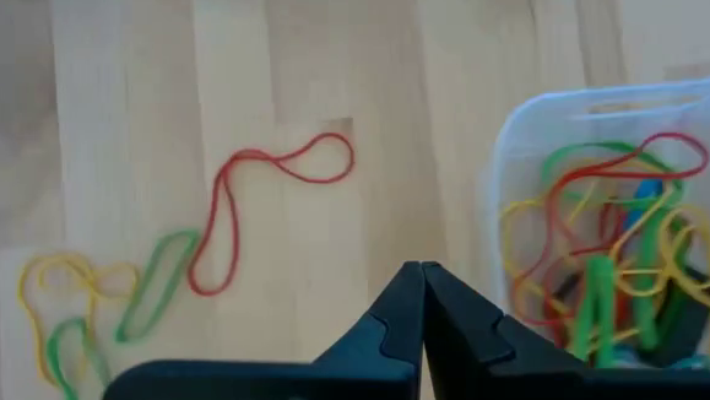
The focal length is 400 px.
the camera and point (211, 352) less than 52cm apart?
yes
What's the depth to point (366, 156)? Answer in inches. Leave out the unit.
9.4
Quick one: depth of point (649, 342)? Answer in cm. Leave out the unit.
19.3
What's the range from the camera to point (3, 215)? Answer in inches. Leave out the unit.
10.2
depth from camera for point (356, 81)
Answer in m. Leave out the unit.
0.242
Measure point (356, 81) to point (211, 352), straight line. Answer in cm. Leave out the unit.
18.5
